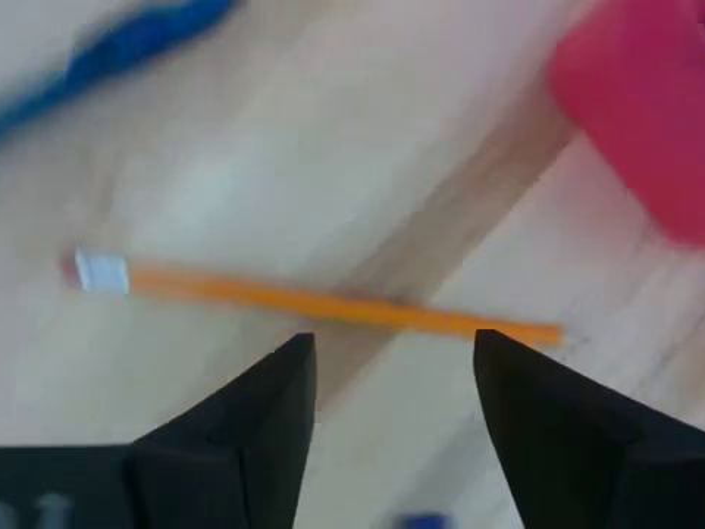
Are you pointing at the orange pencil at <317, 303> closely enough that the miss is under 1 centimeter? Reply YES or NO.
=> NO
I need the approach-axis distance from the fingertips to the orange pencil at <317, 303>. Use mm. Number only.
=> 57
